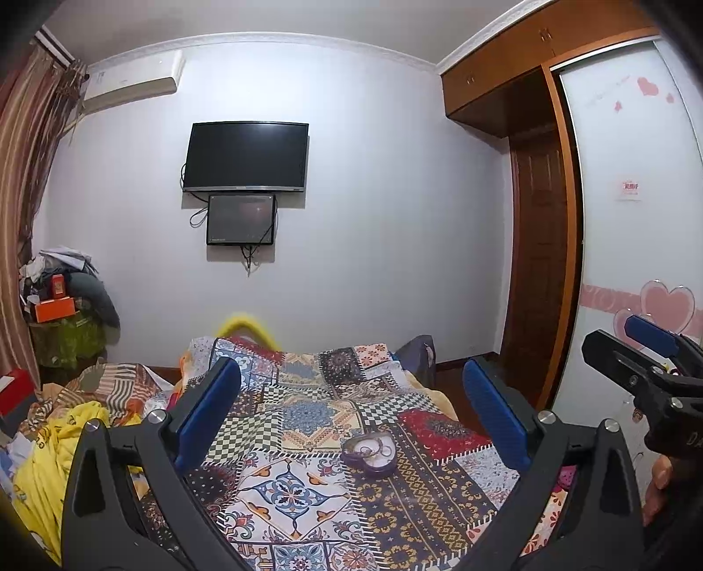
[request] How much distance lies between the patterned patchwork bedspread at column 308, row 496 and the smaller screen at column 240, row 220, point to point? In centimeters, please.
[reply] Roughly 139.1 centimeters in a straight line.
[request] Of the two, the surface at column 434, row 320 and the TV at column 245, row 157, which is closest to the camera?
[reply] I'd say the TV at column 245, row 157.
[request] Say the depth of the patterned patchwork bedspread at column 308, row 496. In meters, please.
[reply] Depth: 0.322 meters.
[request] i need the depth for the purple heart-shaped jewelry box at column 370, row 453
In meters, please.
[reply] 0.414 meters, roughly.
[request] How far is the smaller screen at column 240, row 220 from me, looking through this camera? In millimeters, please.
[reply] 1396 millimeters from the camera.
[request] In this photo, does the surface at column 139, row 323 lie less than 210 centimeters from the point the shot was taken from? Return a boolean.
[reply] true
